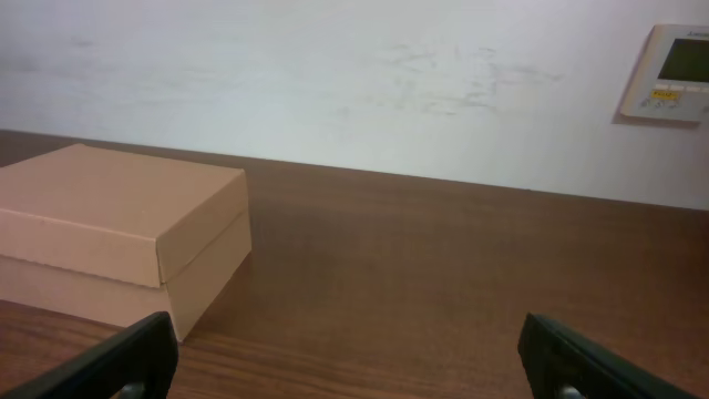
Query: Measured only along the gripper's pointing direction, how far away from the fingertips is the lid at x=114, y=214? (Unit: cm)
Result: 16.6 centimetres.
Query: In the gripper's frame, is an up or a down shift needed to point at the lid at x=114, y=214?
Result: Down.
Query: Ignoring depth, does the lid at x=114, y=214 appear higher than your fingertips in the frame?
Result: Yes.
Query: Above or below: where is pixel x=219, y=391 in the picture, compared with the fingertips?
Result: Below.
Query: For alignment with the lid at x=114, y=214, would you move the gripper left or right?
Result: Left.
